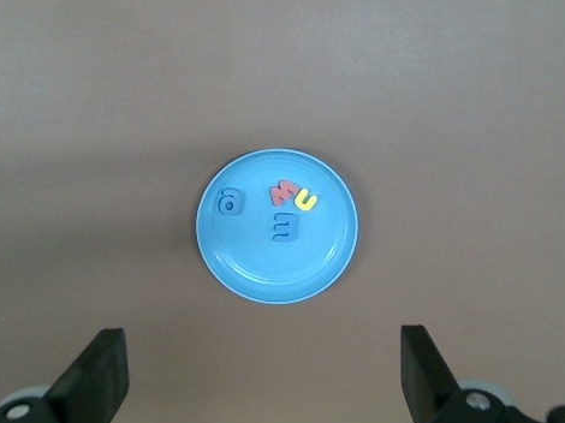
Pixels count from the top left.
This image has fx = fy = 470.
### What's the minimum gripper opening that fits around the blue plate? No need to be exact.
197 mm

